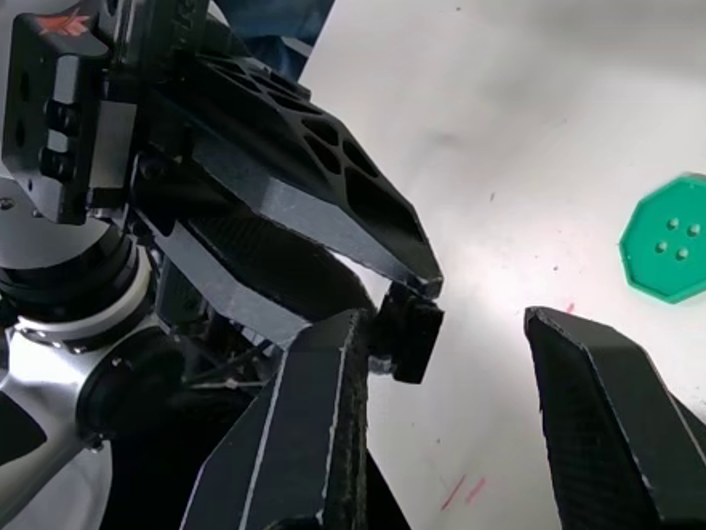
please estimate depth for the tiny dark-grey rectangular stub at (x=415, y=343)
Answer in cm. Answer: 10.6
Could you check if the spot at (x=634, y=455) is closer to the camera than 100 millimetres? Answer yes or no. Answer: Yes
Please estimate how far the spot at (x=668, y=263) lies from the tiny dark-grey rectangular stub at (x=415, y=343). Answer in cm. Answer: 15.1
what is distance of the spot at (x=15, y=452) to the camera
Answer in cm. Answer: 29.7
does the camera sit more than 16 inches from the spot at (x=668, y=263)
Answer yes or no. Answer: No
